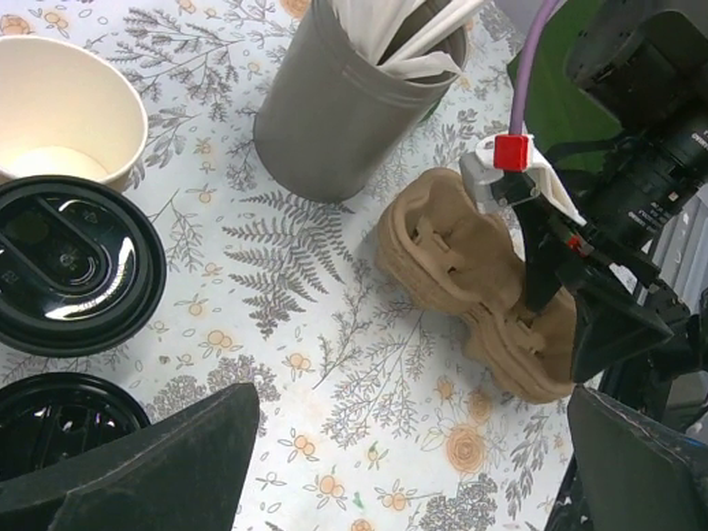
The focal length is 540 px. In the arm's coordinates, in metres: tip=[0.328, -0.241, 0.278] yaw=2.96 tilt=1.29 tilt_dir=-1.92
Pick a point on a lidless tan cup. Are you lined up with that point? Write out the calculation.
Lidless tan cup: at (69, 117)
Going straight down, the gripper lands at: (221, 476)
Offset right in the image ≈ -0.127 m
Offset up in the image ≈ 0.195 m
Image right, in the arm's axes = (cos(yaw), sin(yaw)) = (cos(2.96), sin(2.96)) = (-0.984, 0.181)
Image up, in the arm's axes = (-sin(yaw), cos(yaw)) = (-0.181, -0.984)
Move = offset right * image right + offset up * image up = -0.127 * (-0.984, 0.181) + 0.195 * (-0.181, -0.984) = (0.090, -0.215) m
New position = tip + move = (0.328, -0.241) + (0.090, -0.215) = (0.418, -0.456) m
Length of the move = sqrt(0.090^2 + (-0.215)^2) = 0.233 m
Lined up (within 0.02 m)? 0.233 >= 0.02, so no
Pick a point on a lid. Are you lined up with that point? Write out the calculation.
Lid: at (78, 256)
Going straight down, the gripper lands at: (221, 476)
Offset right in the image ≈ -0.100 m
Offset up in the image ≈ 0.086 m
Image right, in the arm's axes = (cos(yaw), sin(yaw)) = (cos(2.96), sin(2.96)) = (-0.984, 0.181)
Image up, in the arm's axes = (-sin(yaw), cos(yaw)) = (-0.181, -0.984)
Move = offset right * image right + offset up * image up = -0.100 * (-0.984, 0.181) + 0.086 * (-0.181, -0.984) = (0.083, -0.103) m
New position = tip + move = (0.328, -0.241) + (0.083, -0.103) = (0.411, -0.344) m
Length of the move = sqrt(0.083^2 + (-0.103)^2) = 0.132 m
Lined up (within 0.02 m)? 0.132 >= 0.02, so no
